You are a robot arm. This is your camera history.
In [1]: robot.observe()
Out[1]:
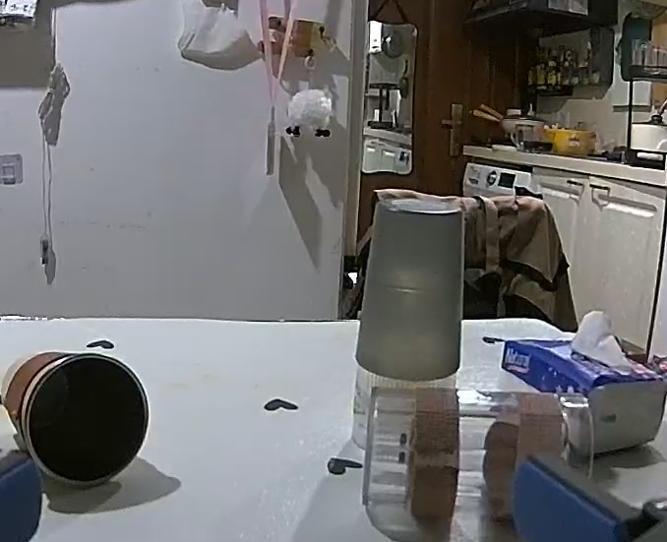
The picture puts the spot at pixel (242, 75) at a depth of 1.33 metres.
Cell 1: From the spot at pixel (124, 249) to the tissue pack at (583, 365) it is 1.03 metres.
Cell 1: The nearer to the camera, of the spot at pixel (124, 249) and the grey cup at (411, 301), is the grey cup at (411, 301).
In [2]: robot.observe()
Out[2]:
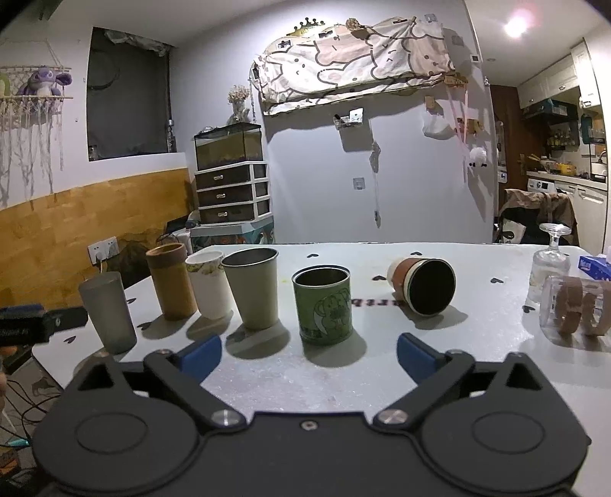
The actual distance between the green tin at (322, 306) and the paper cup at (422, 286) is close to 0.15 metres.
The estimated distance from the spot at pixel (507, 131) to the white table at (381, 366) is 3.50 metres.
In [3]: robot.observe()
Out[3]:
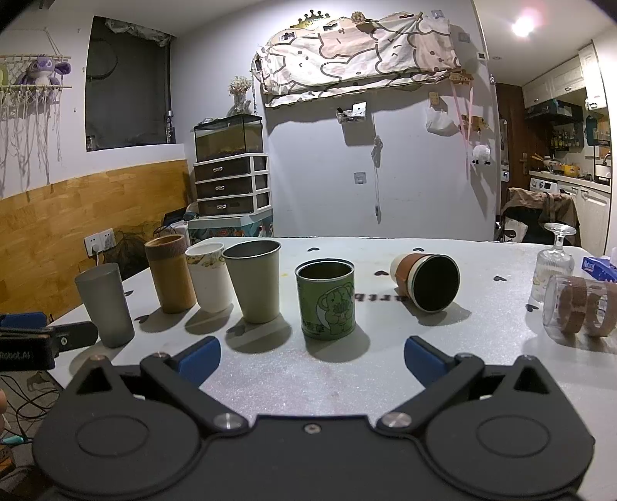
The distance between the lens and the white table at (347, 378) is 0.28 metres.
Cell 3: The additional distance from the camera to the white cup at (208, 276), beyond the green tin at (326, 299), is 0.07 metres.
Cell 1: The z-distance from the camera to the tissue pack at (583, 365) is 0.51 metres.
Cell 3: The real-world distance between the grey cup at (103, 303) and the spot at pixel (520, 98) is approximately 3.85 metres.
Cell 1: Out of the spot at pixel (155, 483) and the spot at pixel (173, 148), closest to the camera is the spot at pixel (155, 483).
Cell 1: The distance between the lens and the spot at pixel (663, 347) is 1.97 metres.
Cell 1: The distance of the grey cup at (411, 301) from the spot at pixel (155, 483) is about 0.20 metres.
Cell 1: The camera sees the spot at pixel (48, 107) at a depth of 1.27 metres.
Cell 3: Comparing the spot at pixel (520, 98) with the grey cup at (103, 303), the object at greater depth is the spot at pixel (520, 98).
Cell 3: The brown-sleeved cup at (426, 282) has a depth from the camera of 0.37 metres.
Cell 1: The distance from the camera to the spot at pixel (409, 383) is 0.48 metres.
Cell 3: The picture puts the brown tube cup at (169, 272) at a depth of 0.41 metres.
